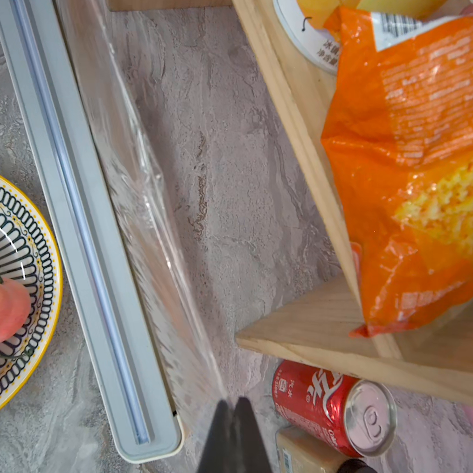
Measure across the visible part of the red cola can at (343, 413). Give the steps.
True span ≈ 11.3 cm
Edge pixels: (272, 394), (395, 428)
Span in pixels = sqrt((395 - 272)^2 + (428 - 394)^2) = 128 px
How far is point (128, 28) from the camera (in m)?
0.368
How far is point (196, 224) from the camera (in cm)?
35.2
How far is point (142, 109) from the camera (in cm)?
35.5
